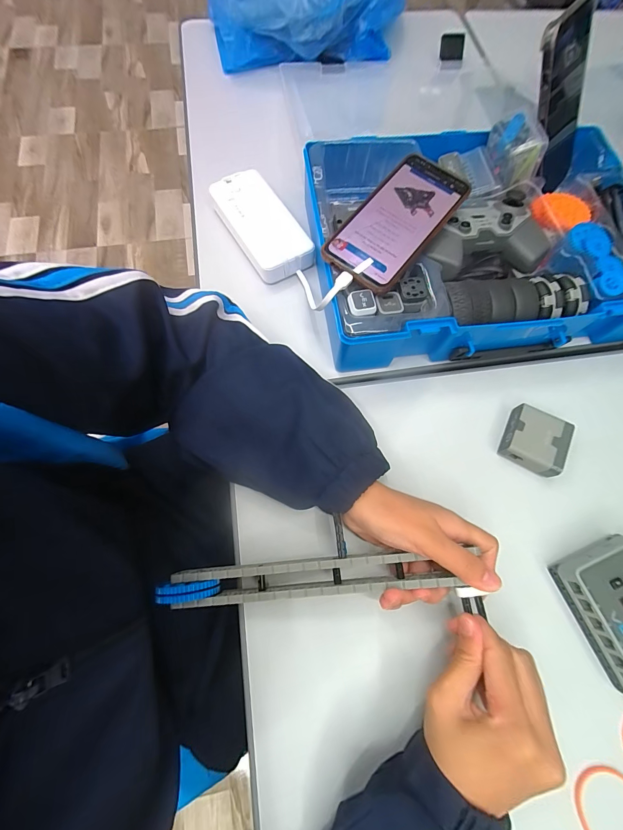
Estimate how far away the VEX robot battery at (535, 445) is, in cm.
32.4
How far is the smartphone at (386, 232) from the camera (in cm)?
31.7
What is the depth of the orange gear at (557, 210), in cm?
35.8
